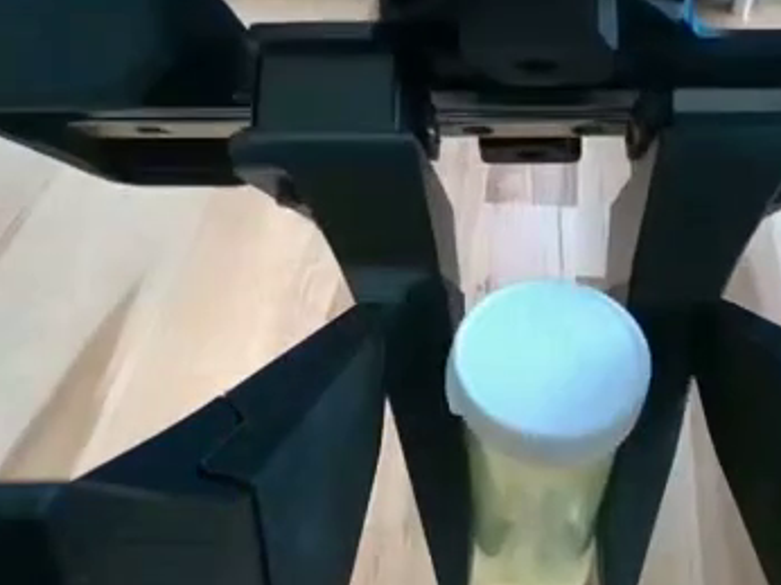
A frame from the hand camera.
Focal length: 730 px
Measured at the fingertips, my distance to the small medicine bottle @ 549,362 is 0.016 meters.
